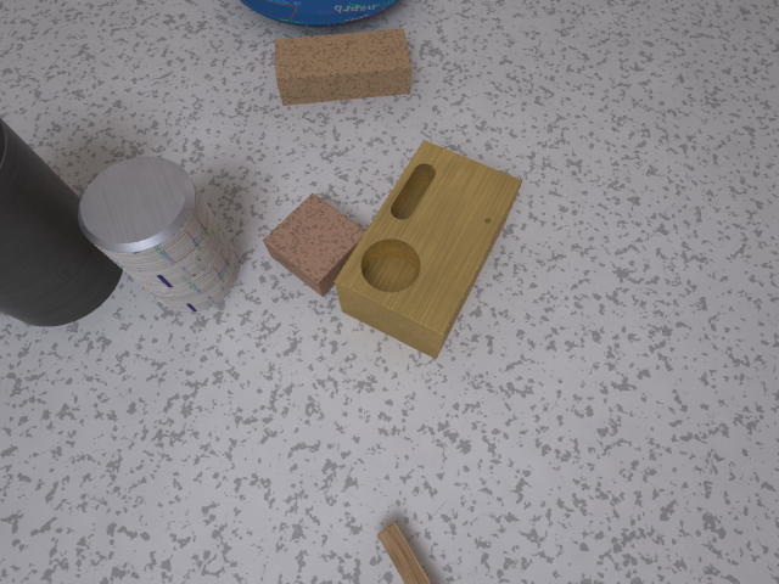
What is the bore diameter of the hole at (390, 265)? 4.3cm
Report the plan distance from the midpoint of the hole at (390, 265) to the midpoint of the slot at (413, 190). 6.6cm
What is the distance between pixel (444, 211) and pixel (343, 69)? 19.7cm
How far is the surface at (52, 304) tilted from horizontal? 89 deg
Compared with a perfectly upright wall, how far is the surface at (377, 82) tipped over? 0 deg
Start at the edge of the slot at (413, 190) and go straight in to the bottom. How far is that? 2.9cm
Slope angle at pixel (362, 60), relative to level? 0 deg
